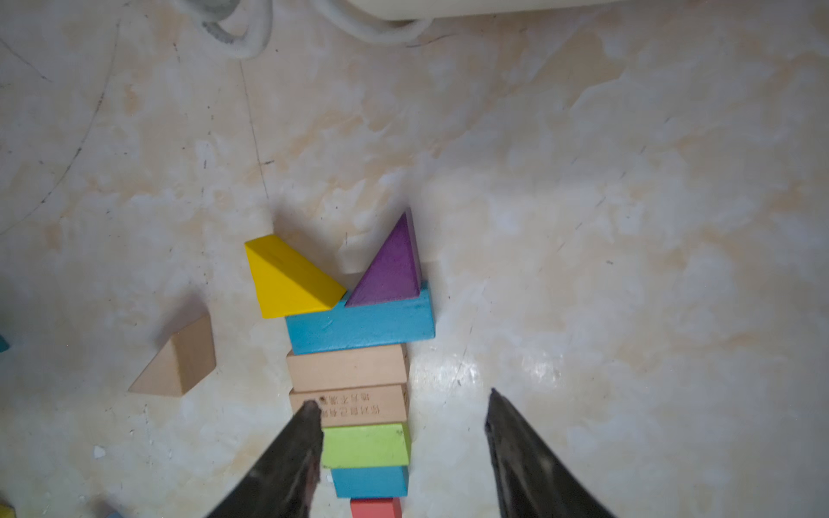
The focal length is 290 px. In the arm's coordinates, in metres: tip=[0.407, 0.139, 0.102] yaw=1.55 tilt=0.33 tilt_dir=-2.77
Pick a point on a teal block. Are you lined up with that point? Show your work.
Teal block: at (401, 320)
Going straight down, the gripper lands at: (424, 323)
Error right in the image ≈ -0.013 m
Error up in the image ≈ 0.001 m
Image right, in the arm's axes = (cos(yaw), sin(yaw)) = (cos(1.55), sin(1.55)) = (0.021, 1.000)
Image up, in the arm's axes = (-sin(yaw), cos(yaw)) = (-1.000, 0.021)
Move = error right * image right + error up * image up = -0.013 * (0.021, 1.000) + 0.001 * (-1.000, 0.021) = (-0.001, -0.013) m
Target = tip + move = (0.407, 0.139) + (-0.001, -0.013) = (0.406, 0.126) m
Distance to move = sqrt((-0.001)^2 + (-0.013)^2) = 0.013 m
Lined up (within 0.02 m)? 0.013 < 0.02, so yes
